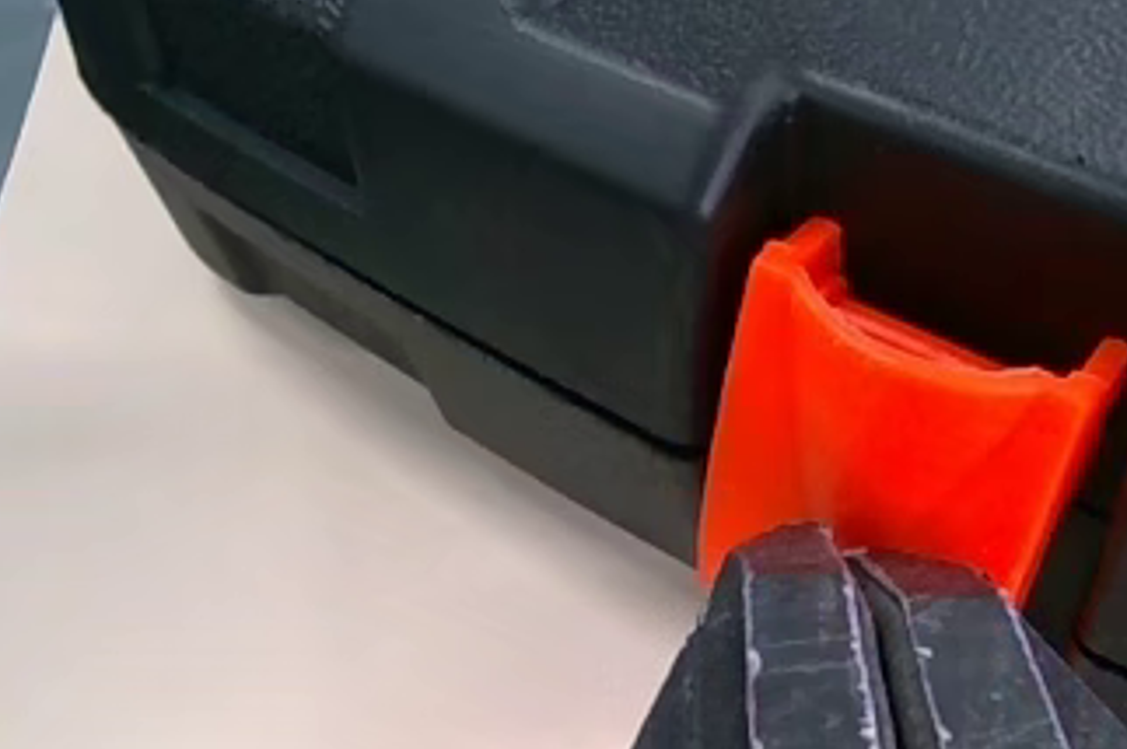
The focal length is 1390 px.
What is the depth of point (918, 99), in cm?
10.0
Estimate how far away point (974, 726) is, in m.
0.072
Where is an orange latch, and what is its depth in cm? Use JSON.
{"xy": [911, 414], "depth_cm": 9.2}
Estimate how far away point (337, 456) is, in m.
0.170
